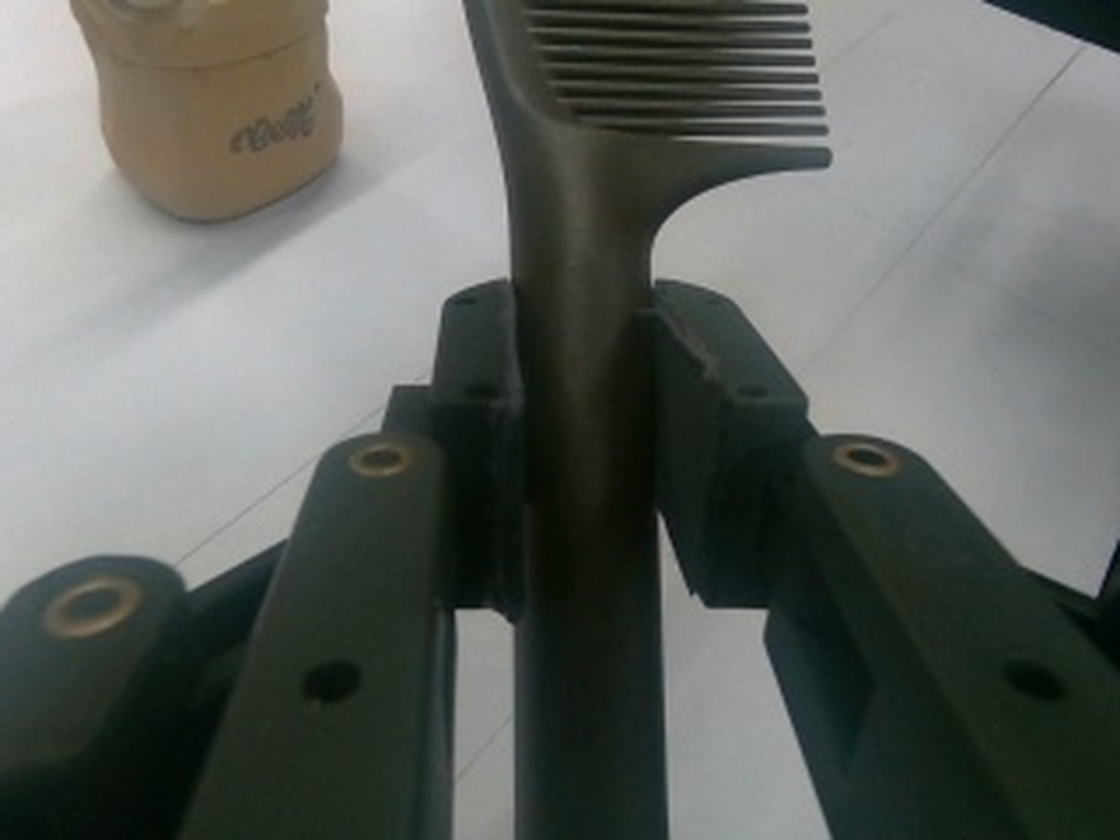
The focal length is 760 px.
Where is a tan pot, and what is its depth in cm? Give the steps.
Pixel: (218, 96)
Edges: (103, 110), (341, 110)
Apparent span = 341 - 103 = 238 px
Physical span ~ 7.9 cm
Distance = focal length * physical span / apparent span = 760 * 7.9 / 238 = 25.2 cm
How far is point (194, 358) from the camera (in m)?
0.243
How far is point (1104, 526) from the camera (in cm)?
24.3
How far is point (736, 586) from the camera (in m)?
0.087
